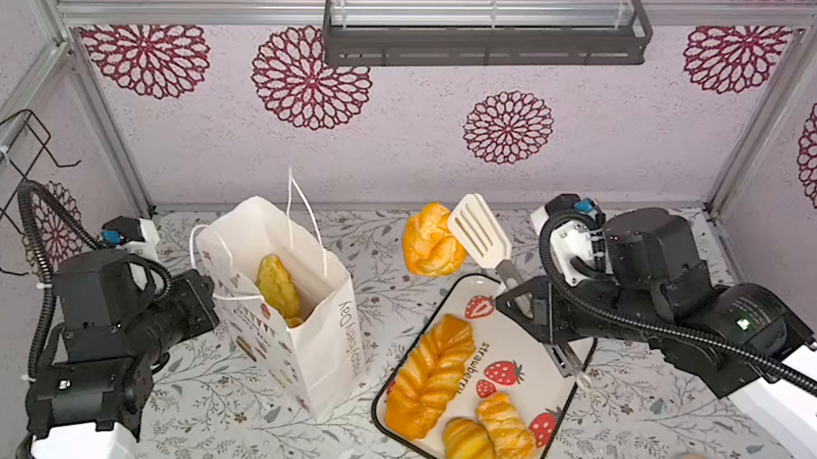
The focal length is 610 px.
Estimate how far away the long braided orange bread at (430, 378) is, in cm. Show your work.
Actual size: about 22.5 cm
Endpoints: (395, 437), (464, 319)
Apparent size = sqrt((464 - 395)^2 + (437 - 319)^2) = 137 px
Depth = focal length * actual size / apparent size = 610 * 22.5 / 137 = 100.2 cm
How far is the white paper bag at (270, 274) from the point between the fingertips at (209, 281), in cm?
21.9
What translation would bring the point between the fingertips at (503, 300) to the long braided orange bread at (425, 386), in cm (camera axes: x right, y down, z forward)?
-8.0, 15.0, 26.5
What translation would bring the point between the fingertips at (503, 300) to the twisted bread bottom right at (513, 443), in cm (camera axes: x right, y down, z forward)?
4.7, 21.9, 19.2
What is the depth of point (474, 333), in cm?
104.0
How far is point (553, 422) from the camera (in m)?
0.937
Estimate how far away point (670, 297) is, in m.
0.495
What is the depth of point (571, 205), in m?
0.606
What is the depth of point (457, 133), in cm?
115.6
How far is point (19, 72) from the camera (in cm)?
89.2
